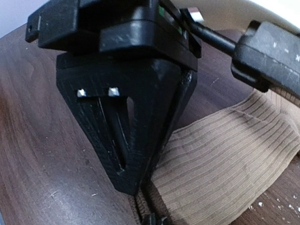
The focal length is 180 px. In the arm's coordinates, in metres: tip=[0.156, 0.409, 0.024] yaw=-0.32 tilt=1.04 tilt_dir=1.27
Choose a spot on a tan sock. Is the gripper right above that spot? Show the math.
Tan sock: pixel (231, 153)
Spot straight below the gripper: (157, 224)
Error right in the picture ≈ 0.059 m
Error up in the picture ≈ 0.049 m
Picture right, in the arm's axes = (cos(yaw), sin(yaw)) = (cos(-0.32), sin(-0.32)) = (0.949, -0.315)
Picture up, in the arm's axes = (-sin(yaw), cos(yaw)) = (0.315, 0.949)
Move = error right · picture right + error up · picture up = 0.059 · (0.949, -0.315) + 0.049 · (0.315, 0.949) = (0.071, 0.028) m
Goal = tip + move = (0.156, 0.409) + (0.071, 0.028) = (0.227, 0.437) m
Distance to move = √(0.071² + 0.028²) = 0.076 m
Lined up (within 0.02 m)? 0.076 ≥ 0.02, so no
